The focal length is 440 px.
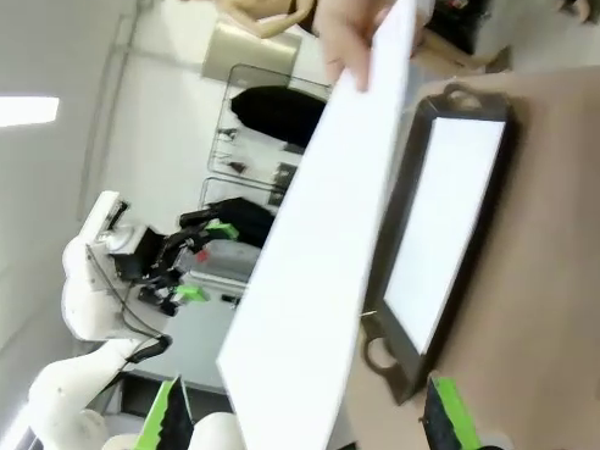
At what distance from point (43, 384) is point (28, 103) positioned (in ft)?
8.202

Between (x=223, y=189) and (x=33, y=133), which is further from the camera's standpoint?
(x=223, y=189)

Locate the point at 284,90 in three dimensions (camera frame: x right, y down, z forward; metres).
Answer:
(-0.137, -1.204, 3.833)

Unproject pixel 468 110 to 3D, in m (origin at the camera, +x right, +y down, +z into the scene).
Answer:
(0.222, -0.154, 0.542)

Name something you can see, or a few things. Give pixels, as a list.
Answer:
- held document (325,277)

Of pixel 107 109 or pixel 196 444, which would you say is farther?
pixel 107 109

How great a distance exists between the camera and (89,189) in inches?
156.57

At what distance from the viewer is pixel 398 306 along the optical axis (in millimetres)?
634

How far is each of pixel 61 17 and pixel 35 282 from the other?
206.9 cm

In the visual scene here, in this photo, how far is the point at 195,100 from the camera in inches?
159.20

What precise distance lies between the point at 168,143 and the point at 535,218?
4.116 meters

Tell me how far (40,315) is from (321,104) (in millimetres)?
3094

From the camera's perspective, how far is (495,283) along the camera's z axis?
0.416m

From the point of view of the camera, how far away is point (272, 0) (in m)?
1.801

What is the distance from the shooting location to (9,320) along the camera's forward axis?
270.7cm

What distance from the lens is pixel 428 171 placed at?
63.6 centimetres

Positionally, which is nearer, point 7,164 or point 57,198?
point 7,164

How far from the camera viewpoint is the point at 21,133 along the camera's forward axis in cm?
251.9
